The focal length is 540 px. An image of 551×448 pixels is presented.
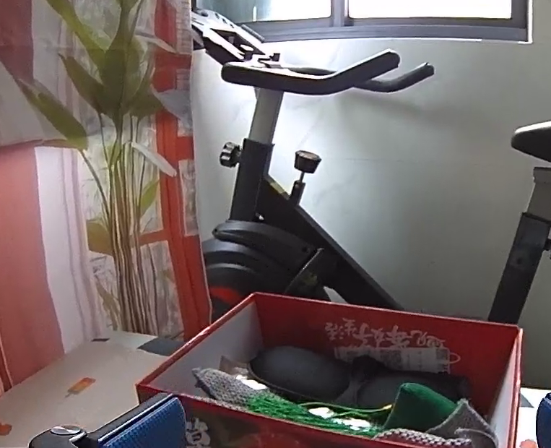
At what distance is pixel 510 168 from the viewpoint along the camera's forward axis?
3.869ft

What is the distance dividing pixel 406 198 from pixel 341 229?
194 mm

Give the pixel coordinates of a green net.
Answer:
(315, 408)

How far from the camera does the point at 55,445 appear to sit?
3.45 inches

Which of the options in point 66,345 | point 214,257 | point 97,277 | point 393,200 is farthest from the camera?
point 393,200

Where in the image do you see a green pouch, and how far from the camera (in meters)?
[419, 405], 0.421 meters

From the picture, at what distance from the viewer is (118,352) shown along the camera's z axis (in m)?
0.771

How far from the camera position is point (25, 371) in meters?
0.697

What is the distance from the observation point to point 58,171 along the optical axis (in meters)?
0.743

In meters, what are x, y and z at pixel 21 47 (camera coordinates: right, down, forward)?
(-0.347, -0.238, 0.641)

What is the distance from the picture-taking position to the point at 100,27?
779mm

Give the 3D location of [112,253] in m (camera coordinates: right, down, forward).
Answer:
(-0.270, 0.045, 0.862)

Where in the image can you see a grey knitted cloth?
[445,437]

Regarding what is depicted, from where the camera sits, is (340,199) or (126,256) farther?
(340,199)

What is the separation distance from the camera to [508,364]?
0.507 metres

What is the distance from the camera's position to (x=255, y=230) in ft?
3.790

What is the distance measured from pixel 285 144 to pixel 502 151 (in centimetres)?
55.6

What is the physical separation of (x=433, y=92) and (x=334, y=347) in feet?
2.741

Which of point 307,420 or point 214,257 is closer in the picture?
point 307,420

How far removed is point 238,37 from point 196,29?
0.135 meters
